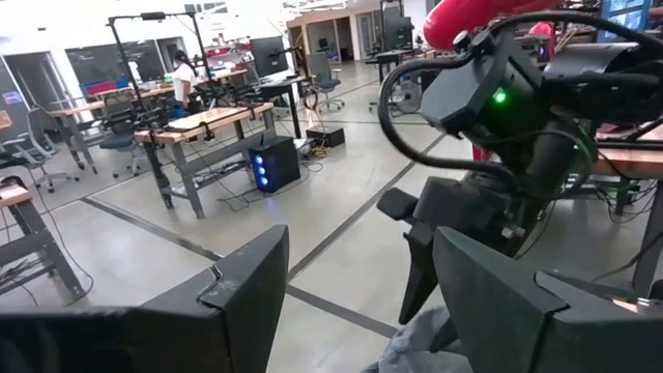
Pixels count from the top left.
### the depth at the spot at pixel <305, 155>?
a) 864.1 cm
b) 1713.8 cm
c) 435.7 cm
c)

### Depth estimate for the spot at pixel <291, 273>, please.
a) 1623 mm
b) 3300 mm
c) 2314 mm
c)

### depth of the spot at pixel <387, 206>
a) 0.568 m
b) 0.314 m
b)

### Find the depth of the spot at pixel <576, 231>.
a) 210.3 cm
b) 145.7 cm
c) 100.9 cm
a)

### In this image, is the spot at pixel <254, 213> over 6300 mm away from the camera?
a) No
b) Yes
a)

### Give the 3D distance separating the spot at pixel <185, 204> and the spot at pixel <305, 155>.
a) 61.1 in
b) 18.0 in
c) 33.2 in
a)

